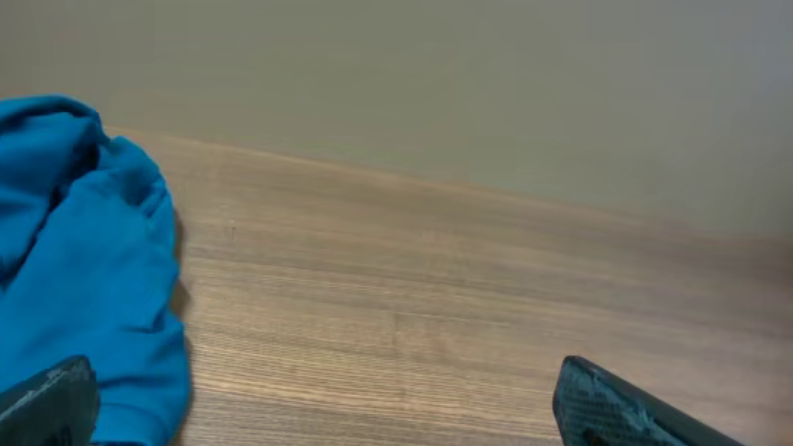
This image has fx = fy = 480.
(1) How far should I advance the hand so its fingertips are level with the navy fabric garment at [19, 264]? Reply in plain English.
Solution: Moving straight along its axis, the tool tip reaches the level of the navy fabric garment after 18.2 centimetres.
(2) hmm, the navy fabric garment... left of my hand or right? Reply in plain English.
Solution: From the hand's current position, the navy fabric garment is to the left.
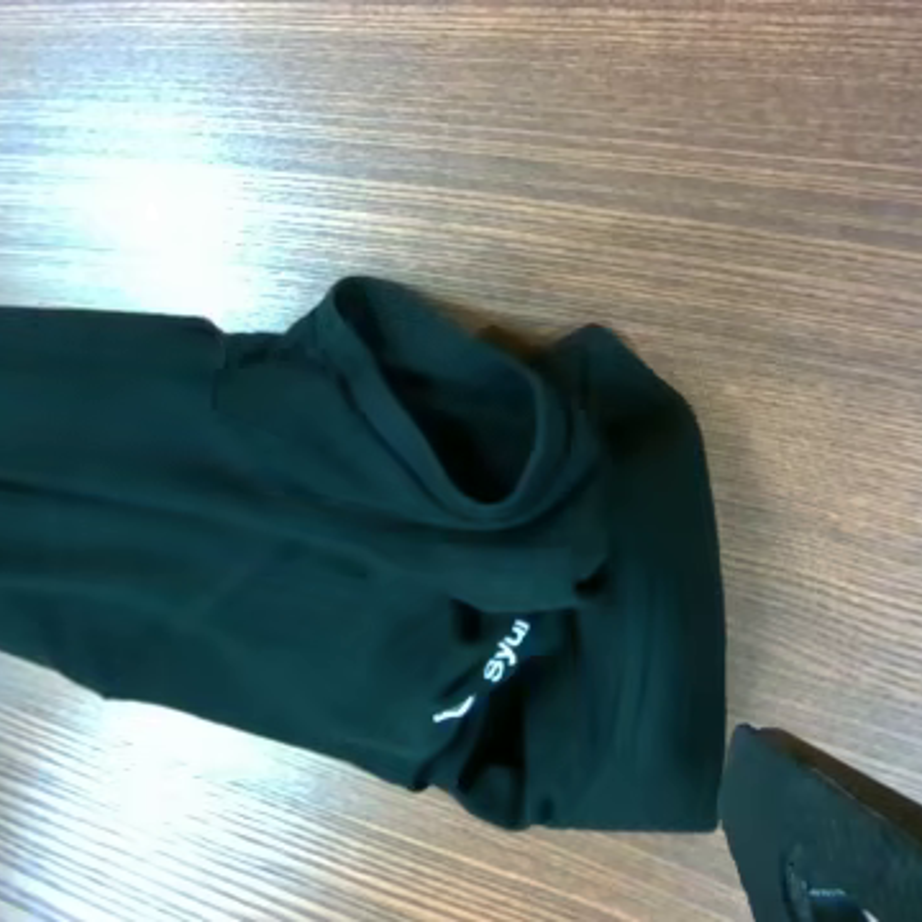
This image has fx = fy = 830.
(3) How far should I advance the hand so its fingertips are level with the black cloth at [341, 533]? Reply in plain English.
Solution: Moving straight along its axis, the tool tip reaches the level of the black cloth at [341, 533] after 21.5 centimetres.
